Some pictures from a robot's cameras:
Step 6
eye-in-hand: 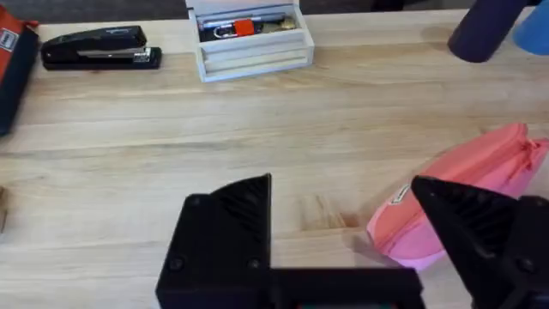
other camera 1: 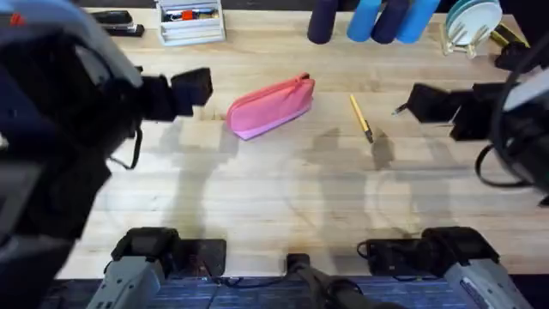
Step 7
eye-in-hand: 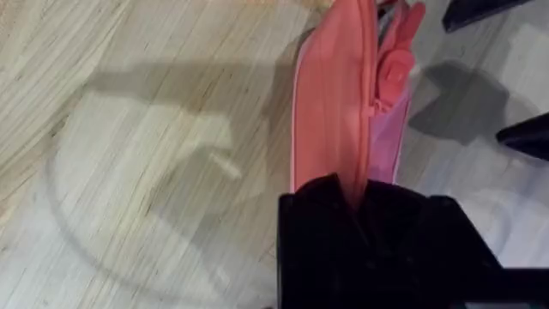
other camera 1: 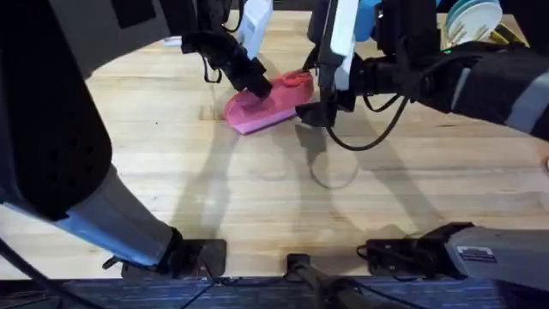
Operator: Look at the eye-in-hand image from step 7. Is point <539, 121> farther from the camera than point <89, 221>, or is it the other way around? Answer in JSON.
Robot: {"result": "point <89, 221>"}
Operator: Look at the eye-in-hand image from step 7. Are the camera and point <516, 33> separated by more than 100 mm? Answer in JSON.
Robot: {"result": true}
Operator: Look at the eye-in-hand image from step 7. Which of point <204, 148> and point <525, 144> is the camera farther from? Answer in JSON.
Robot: {"result": "point <204, 148>"}
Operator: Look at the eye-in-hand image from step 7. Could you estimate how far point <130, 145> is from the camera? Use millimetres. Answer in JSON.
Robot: {"result_mm": 237}
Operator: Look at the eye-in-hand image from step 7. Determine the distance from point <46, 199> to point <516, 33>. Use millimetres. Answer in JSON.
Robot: {"result_mm": 418}
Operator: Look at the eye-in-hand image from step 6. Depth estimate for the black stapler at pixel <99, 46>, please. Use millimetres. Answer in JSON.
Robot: {"result_mm": 481}
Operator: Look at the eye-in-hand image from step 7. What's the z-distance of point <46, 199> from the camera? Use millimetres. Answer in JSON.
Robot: {"result_mm": 231}
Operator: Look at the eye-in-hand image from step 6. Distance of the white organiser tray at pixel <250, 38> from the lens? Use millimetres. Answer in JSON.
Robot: {"result_mm": 493}
